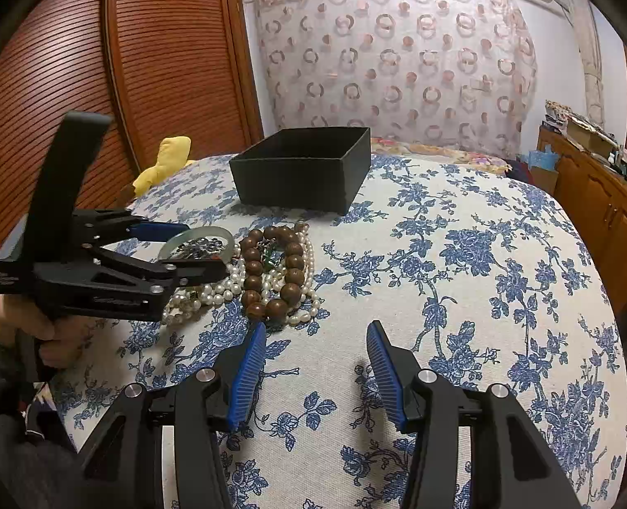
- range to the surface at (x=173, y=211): 31.3 centimetres
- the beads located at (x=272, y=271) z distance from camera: 19.0 centimetres
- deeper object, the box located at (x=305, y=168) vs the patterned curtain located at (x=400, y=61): the patterned curtain
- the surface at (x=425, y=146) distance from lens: 120.2 centimetres
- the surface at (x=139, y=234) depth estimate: 18.6 centimetres
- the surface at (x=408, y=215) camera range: 23.1 centimetres
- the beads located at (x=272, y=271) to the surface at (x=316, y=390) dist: 9.6 centimetres
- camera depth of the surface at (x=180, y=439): 4.5 centimetres
